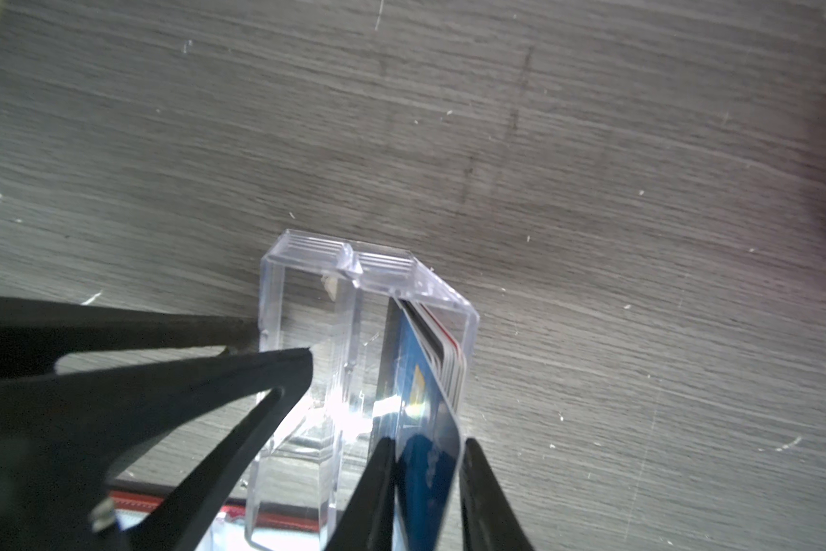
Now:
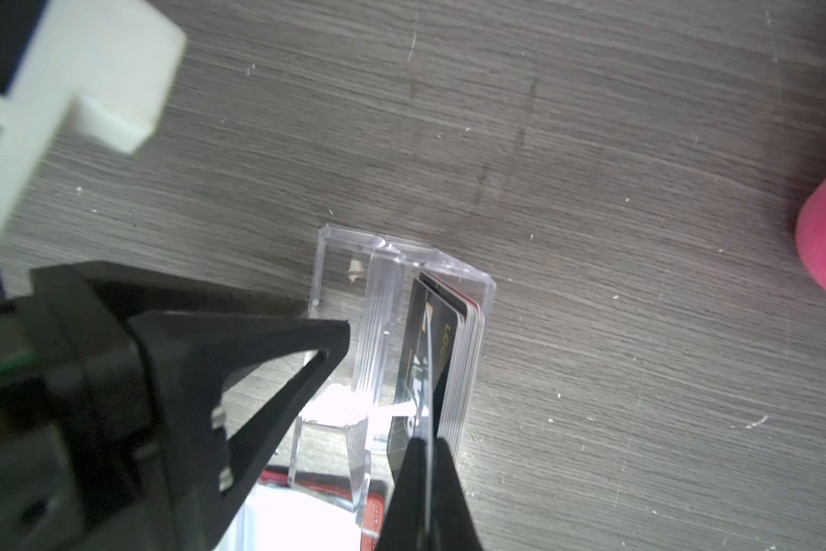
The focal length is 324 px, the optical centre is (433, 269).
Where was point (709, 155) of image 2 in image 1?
[740, 137]
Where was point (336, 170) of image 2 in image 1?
[296, 166]
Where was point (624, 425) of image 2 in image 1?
[636, 450]
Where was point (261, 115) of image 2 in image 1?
[204, 102]
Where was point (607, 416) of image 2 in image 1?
[617, 440]
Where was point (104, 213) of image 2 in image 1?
[31, 223]
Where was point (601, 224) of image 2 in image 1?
[610, 222]
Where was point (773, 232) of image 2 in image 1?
[816, 227]
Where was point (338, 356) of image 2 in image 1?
[297, 391]
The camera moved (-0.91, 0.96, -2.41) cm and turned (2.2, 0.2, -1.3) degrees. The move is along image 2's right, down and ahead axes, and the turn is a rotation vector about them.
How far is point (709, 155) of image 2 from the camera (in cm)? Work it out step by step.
Match in image 1: (740, 137)
Lens distortion: small
Without the rotation = (740, 137) rotated by (-2.2, -0.2, 1.3) degrees = (736, 159)
Parallax in x = 736 - 709 = 27 px
Pixels from centre = 736 - 433 = 303 px
Depth = (focal length · move right - pixels from centre · move ahead) / parallax = (324 · (-0.91) - 303 · (-2.41)) / 27 = (-294.84 - (-730.23)) / 27 = 435.39 / 27 = 16.1 cm
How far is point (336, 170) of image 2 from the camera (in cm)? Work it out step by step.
Match in image 1: (296, 166)
Lens distortion: small
Without the rotation = (296, 166) rotated by (-2.2, -0.2, 1.3) degrees = (298, 176)
Parallax in x = 298 - 336 = -38 px
Pixels from centre = 298 - 433 = -135 px
Depth = (focal length · move right - pixels from centre · move ahead) / parallax = (324 · (-0.91) - (-135) · (-2.41)) / (-38) = (-294.84 - 325.35) / (-38) = -620.19 / (-38) = 16.3 cm
